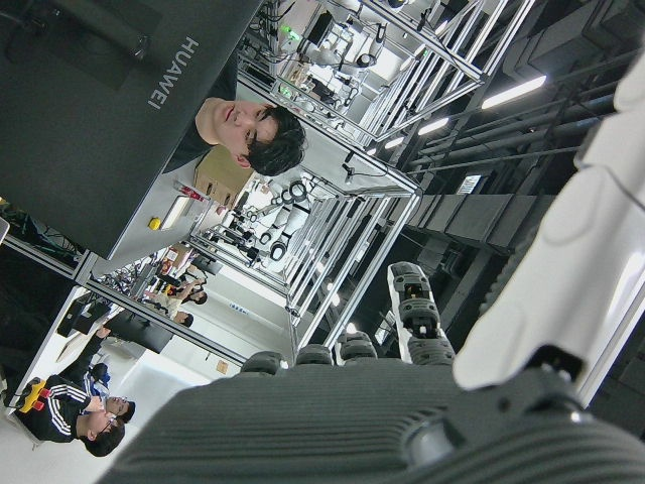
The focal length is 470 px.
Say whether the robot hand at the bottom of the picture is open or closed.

The hand looks open, with its fingers extended away from the palm.

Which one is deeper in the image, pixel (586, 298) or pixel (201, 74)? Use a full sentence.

From the camera's viewpoint, the farther of pixel (201, 74) and pixel (586, 298) is pixel (201, 74).

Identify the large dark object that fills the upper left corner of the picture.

It is the back of a Huawei monitor.

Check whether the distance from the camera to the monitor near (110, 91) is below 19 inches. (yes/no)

No.

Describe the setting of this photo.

It is an indoor robotics lab or workshop with metal frames, robot arms, desks and several people, seen at a tilted angle.

